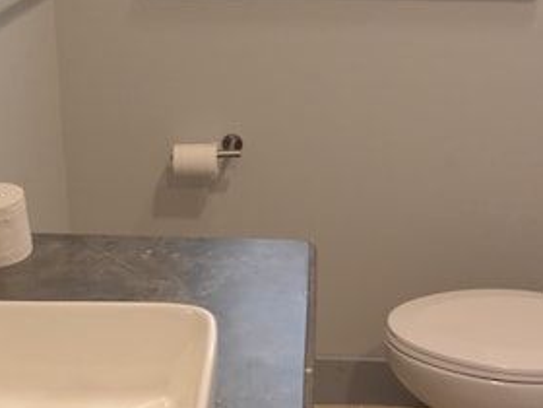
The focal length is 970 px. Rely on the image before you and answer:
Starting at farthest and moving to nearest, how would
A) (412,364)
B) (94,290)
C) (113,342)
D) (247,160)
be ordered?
(247,160) → (412,364) → (94,290) → (113,342)

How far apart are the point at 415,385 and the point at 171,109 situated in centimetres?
90

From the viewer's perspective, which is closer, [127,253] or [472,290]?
[127,253]

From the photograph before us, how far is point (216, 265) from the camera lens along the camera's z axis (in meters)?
1.55

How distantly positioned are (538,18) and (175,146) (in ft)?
2.98

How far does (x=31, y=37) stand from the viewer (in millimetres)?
2179

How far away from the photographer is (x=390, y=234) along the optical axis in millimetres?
2523

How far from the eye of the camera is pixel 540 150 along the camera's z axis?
241 centimetres

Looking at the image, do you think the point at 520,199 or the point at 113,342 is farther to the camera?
the point at 520,199

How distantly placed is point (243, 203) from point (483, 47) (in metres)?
0.70

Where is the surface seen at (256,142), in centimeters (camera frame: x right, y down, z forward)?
(-4, -15, 245)

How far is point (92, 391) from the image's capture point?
1243 mm

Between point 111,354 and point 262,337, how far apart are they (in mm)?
219

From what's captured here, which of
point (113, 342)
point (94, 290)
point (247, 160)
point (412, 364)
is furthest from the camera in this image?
point (247, 160)

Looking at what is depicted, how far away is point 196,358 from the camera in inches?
47.5

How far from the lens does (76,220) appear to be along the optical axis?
2.57 m

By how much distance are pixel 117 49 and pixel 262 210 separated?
0.55 metres

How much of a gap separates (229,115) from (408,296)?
676 mm

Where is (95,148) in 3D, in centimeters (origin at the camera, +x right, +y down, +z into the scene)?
(-45, -14, 248)

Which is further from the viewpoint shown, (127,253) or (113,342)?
(127,253)

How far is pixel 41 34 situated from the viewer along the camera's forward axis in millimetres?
2257

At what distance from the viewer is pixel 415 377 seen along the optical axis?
2110 millimetres

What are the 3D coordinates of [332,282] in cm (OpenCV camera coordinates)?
(16, 21, 258)
